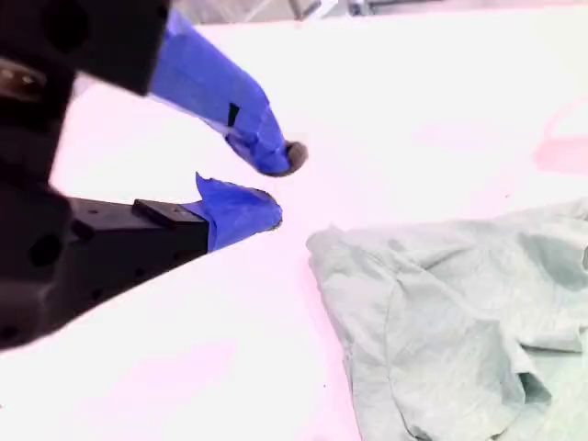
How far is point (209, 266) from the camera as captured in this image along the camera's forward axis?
33.5 cm

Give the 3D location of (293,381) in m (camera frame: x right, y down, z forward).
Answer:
(-0.013, 0.112, 0.241)

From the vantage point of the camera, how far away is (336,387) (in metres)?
0.23

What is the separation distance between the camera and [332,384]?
22.9cm

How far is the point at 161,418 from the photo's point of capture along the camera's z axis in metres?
0.27

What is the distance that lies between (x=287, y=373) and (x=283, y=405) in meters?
0.02

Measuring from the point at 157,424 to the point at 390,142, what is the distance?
28.0 cm

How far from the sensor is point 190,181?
43.0 centimetres

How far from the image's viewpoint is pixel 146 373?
298mm

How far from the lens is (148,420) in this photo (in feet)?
0.90

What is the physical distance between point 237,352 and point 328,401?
0.08m

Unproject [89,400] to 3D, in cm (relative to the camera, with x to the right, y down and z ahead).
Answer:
(-17.1, 15.7, 30.9)

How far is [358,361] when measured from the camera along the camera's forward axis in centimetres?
21.9

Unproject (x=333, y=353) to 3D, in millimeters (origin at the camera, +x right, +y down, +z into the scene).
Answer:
(12, 93, 239)

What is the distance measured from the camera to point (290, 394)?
9.34 inches
